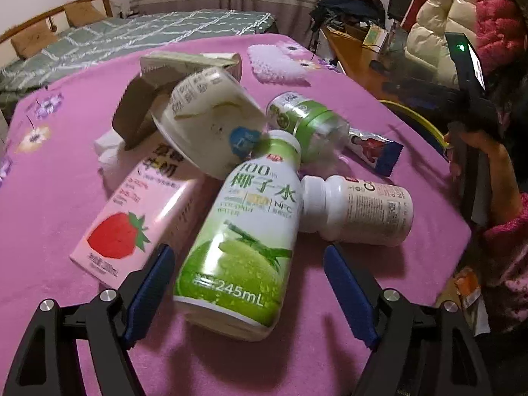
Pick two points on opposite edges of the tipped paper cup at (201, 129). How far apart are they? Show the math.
True span ≈ 6.0 cm
Endpoints: (177, 151), (246, 92)
Apparent span = √((246 − 177)² + (151 − 92)²) = 91 px
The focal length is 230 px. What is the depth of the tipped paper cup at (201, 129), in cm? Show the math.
Depth = focal length × true span ÷ apparent span = 230 × 6.0 ÷ 91 = 15.2 cm
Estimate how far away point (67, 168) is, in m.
0.20
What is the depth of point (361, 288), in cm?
7.2
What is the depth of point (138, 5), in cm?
233.1
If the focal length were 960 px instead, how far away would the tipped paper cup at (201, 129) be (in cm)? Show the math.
Depth = focal length × true span ÷ apparent span = 960 × 6.0 ÷ 91 = 63.3 cm
